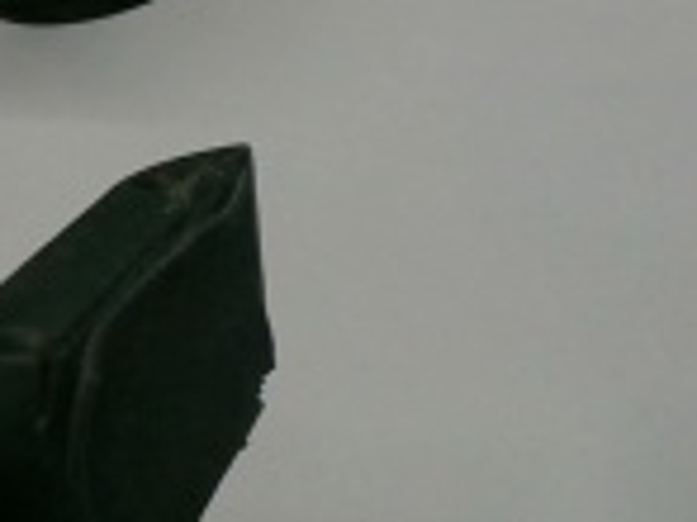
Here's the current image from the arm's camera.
Which has the lower depth value, point [30, 11] or point [154, 230]? Checking point [30, 11] against point [154, 230], the one with less depth is point [154, 230].
Guess how far point [320, 429] is from the lens. Looking through the camera, point [320, 429] is about 20.5 centimetres away.
Seen from the camera, which is farther off, point [490, 367] or point [561, 83]? Out of point [490, 367] and point [561, 83], the one further from the camera is point [561, 83].
Can you tell how far point [685, 510] is from the camera? Along the camera's viewing axis, point [685, 510] is 17.3 centimetres out.
How far into the scene is point [438, 220], counting from the camera? The camera depth at point [438, 220] is 23.5 centimetres.
